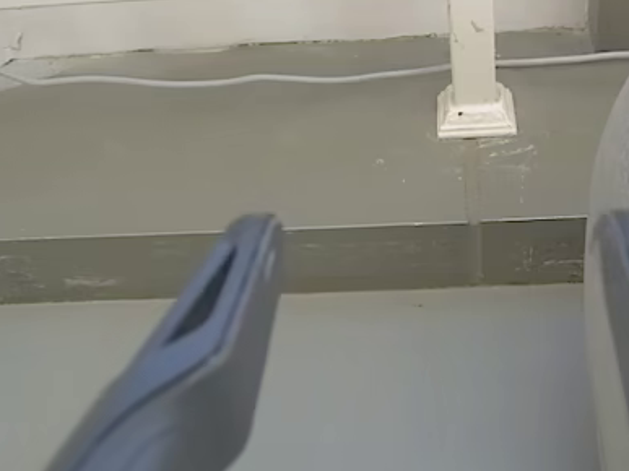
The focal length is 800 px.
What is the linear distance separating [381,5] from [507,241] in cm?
37.8

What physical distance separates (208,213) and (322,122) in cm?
15.1

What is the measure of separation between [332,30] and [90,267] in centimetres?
39.5

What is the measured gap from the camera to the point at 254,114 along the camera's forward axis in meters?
0.782

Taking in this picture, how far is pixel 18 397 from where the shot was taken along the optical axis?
0.659m

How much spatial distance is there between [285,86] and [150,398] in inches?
29.52

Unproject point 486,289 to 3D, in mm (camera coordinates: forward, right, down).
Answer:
(651, 142, 45)

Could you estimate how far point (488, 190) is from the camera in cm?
63.5

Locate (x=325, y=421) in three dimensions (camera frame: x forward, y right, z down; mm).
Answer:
(590, 10, 134)

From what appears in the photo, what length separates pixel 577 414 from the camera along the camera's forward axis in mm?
552

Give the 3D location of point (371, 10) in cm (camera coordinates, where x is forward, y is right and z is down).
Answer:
(88.3, 6.4, -25.3)

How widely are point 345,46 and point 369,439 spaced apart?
1.513ft

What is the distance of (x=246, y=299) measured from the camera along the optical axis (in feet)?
0.309

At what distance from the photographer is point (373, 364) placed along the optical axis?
61.8 centimetres

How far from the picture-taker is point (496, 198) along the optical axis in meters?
0.627

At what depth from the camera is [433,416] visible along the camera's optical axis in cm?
57.5

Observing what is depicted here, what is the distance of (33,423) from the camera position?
63.9 centimetres

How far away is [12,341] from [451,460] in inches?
15.08
